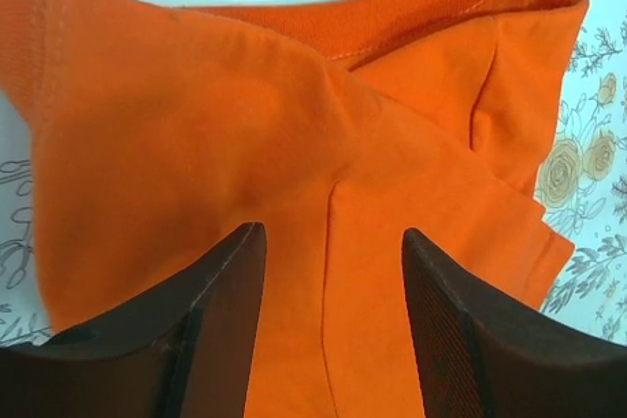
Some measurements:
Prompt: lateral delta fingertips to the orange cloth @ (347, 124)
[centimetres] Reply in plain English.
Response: 0.5 cm right, more or less.

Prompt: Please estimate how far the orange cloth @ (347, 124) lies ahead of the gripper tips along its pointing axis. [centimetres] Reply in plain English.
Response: Still 4.0 cm.

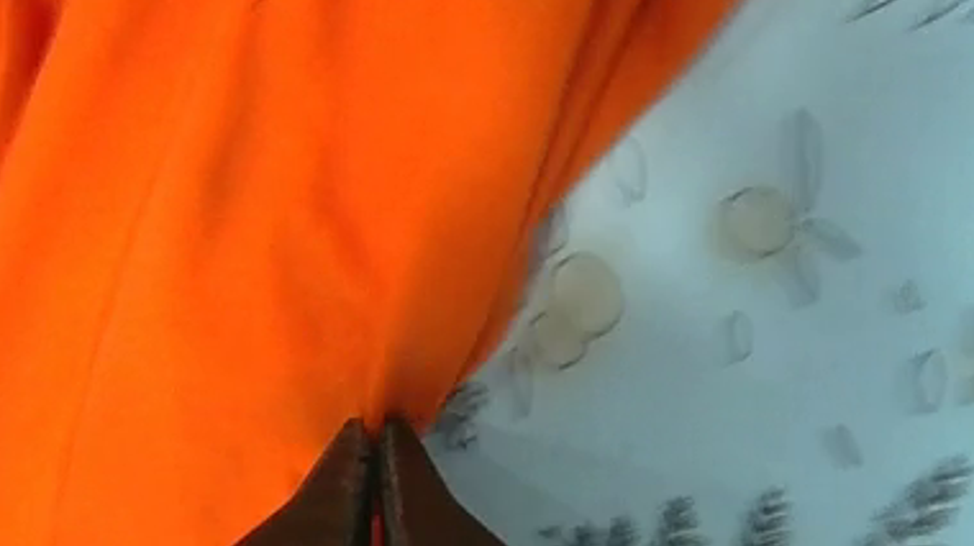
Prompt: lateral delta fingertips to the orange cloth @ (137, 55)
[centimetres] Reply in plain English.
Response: 3.5 cm left, more or less.

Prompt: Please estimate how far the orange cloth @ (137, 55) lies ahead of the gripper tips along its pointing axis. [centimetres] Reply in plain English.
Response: Still 4.1 cm.

